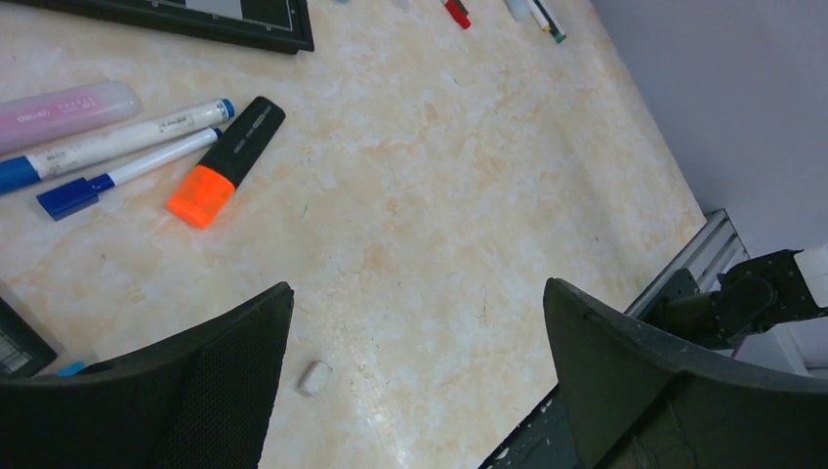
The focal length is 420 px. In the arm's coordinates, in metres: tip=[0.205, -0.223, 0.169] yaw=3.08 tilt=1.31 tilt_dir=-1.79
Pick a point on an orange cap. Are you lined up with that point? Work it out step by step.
Orange cap: pixel (205, 191)
Where the gripper would land, going straight down: (295, 344)
Error right in the image ≈ -0.071 m
Error up in the image ≈ 0.082 m
Image right, in the arm's axes = (cos(yaw), sin(yaw)) = (cos(3.08), sin(3.08)) = (-0.998, 0.062)
Image up, in the arm's axes = (-sin(yaw), cos(yaw)) = (-0.062, -0.998)
Move = error right · image right + error up · image up = -0.071 · (-0.998, 0.062) + 0.082 · (-0.062, -0.998) = (0.066, -0.086) m
Goal = tip + move = (0.205, -0.223) + (0.066, -0.086) = (0.271, -0.309) m
Length of the move = √(0.066² + (-0.086)²) = 0.108 m
Lined up (within 0.02 m)? 0.108 ≥ 0.02, so no
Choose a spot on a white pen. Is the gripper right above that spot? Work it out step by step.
White pen: pixel (70, 197)
Where the gripper would land, going straight down: (295, 344)
Error right in the image ≈ -0.133 m
Error up in the image ≈ 0.063 m
Image right, in the arm's axes = (cos(yaw), sin(yaw)) = (cos(3.08), sin(3.08)) = (-0.998, 0.062)
Image up, in the arm's axes = (-sin(yaw), cos(yaw)) = (-0.062, -0.998)
Move = error right · image right + error up · image up = -0.133 · (-0.998, 0.062) + 0.063 · (-0.062, -0.998) = (0.129, -0.071) m
Goal = tip + move = (0.205, -0.223) + (0.129, -0.071) = (0.334, -0.294) m
Length of the move = √(0.129² + (-0.071)²) = 0.147 m
Lined up (within 0.02 m)? 0.147 ≥ 0.02, so no
